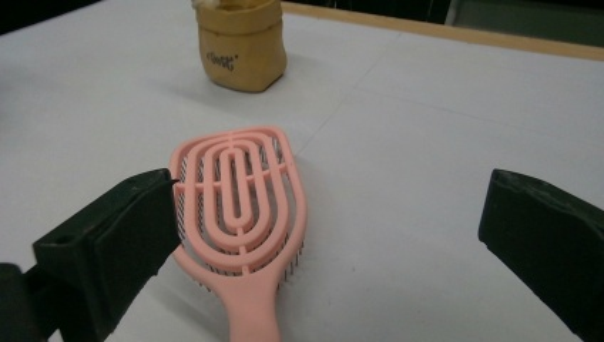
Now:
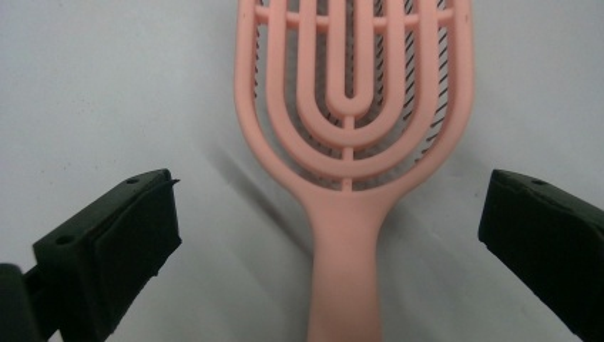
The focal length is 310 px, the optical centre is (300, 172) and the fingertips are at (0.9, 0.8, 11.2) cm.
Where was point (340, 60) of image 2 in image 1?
[229, 202]
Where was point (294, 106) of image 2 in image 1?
[205, 233]
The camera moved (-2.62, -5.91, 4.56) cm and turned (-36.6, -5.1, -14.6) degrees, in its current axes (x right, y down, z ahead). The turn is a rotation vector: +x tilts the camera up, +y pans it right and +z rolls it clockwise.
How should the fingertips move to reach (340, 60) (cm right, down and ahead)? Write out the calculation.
Same point in image 1: (229, 202)
Lens distortion: small
With the camera's turn undone = (229, 202) rotated by (36.6, 5.1, 14.6) degrees = (271, -31)
Disparity in y = -31 - 60 = -91 px
Pixels from centre = -31 - 172 = -203 px
Depth = (focal length * move down - pixels from centre * move ahead) / disparity = (310 * (-5.91) - (-203) * 4.56) / (-91) = (-1832.1 - (-925.68)) / (-91) = -906.42 / (-91) = 10.0 cm
Right of the camera = (x - centre x) * depth / focal length = (340 - 300) * 10.0 / 310 = 1.3 cm
Down from the camera = (y - centre y) * depth / focal length = (60 - 172) * 10.0 / 310 = -3.6 cm
Offset = (right, down, depth) - fingertips = (1.3, -3.6, 10.0) - (0.9, 0.8, 11.2) = (0.4, -4.4, -1.2) cm
Would the fingertips close on that exact spot? no
